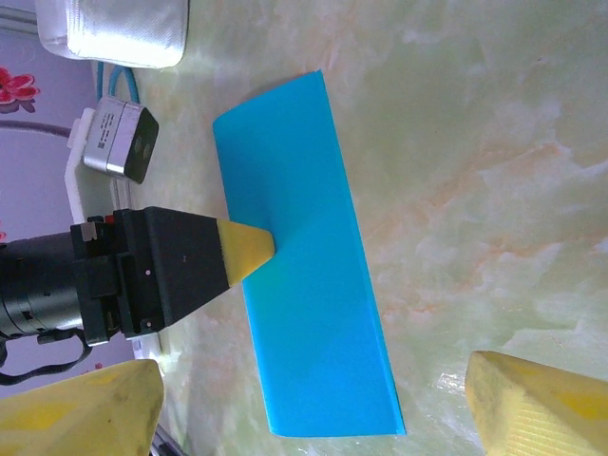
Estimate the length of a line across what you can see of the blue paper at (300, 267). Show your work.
Physical size ~ 20.9 cm
Edges: (262, 95), (338, 435)
Apparent size = sqrt((338 - 262)**2 + (435 - 95)**2) = 348 px
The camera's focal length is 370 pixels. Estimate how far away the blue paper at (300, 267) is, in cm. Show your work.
Depth = focal length * physical size / apparent size = 370 * 20.9 / 348 = 22.2 cm
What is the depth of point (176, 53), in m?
0.342
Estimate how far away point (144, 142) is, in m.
0.229
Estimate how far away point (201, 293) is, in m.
0.185
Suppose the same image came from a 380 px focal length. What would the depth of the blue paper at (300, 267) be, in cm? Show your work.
Depth = focal length * physical size / apparent size = 380 * 20.9 / 348 = 22.8 cm
